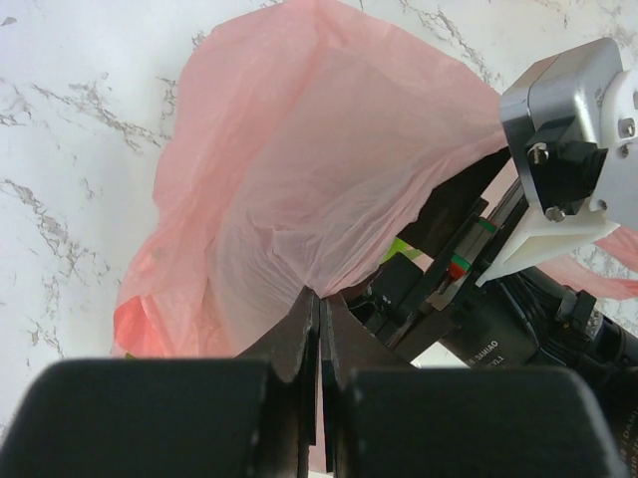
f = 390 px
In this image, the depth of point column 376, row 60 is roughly 270 millimetres.
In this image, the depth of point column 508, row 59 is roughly 388 millimetres.
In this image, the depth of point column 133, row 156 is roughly 337 millimetres.
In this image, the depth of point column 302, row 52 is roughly 276 millimetres.
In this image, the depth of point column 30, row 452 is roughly 30 millimetres.
